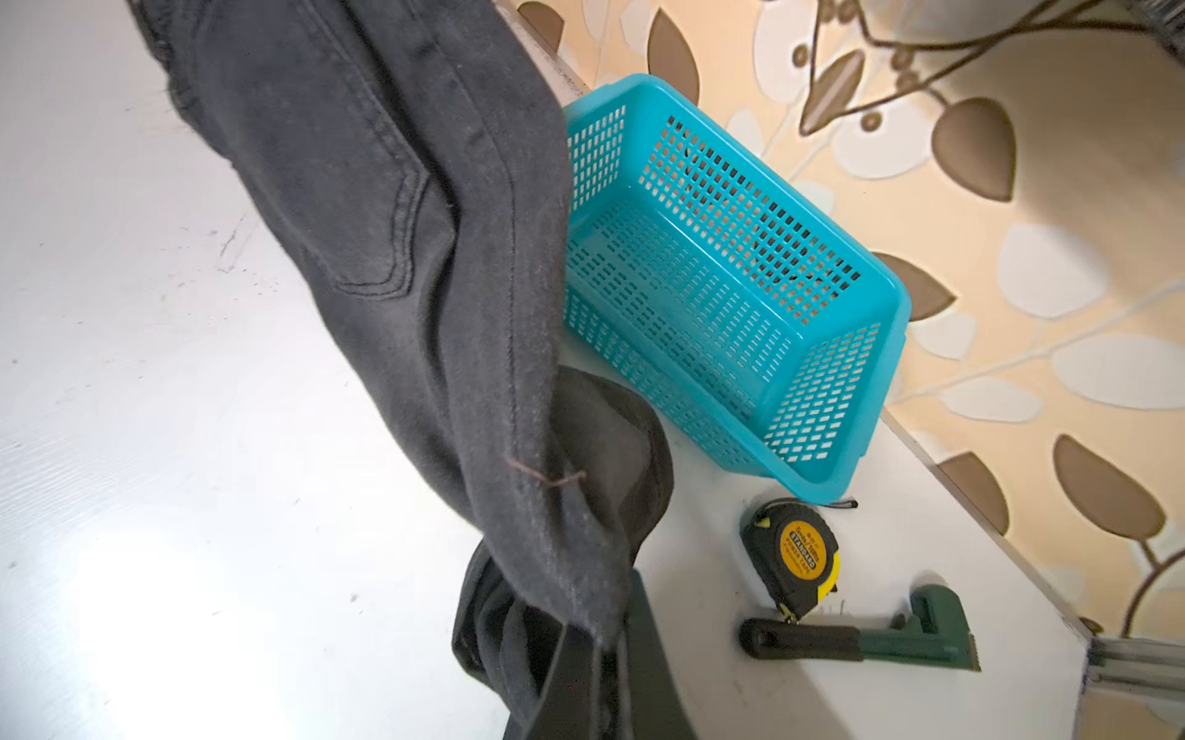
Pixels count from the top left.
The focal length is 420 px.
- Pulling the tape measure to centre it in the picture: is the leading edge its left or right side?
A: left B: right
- A: left
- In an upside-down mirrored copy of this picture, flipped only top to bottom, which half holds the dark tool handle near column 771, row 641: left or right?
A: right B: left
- A: right
